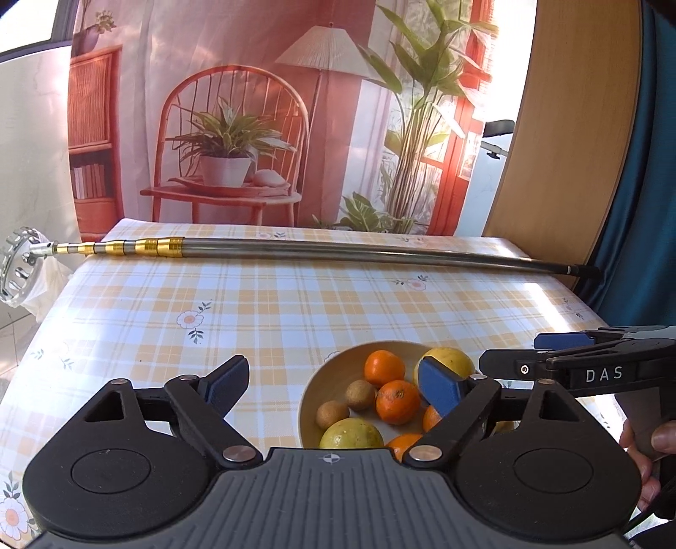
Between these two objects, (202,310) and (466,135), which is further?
(466,135)

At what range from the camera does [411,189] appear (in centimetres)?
87.3

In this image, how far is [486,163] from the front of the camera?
3.386 ft

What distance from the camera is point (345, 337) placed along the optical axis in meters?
0.354

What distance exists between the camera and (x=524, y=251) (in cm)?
75.1

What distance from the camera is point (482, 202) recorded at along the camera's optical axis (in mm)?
1145

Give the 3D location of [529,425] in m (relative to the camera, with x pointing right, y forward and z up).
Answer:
(0.050, 0.063, -0.035)

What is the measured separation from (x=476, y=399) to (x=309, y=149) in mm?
814

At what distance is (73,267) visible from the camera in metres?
0.388

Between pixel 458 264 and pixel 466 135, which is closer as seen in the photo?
pixel 458 264

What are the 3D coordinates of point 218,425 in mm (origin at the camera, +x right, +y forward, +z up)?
(-28, 69, -35)

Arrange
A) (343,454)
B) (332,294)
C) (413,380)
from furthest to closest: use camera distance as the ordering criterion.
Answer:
(332,294) > (413,380) > (343,454)

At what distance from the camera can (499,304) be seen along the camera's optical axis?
46.0cm

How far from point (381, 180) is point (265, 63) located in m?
0.455

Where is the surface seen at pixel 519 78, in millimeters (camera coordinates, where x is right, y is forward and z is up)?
(570, 681, 630)

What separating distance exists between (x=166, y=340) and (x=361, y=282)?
275 millimetres

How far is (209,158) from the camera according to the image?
754 mm

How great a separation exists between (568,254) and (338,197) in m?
0.669

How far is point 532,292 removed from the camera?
1.676 feet

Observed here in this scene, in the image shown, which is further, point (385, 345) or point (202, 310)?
point (202, 310)

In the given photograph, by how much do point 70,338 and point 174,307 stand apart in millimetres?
139

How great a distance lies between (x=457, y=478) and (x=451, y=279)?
0.487 meters

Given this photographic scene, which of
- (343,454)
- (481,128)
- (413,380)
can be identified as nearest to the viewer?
(343,454)
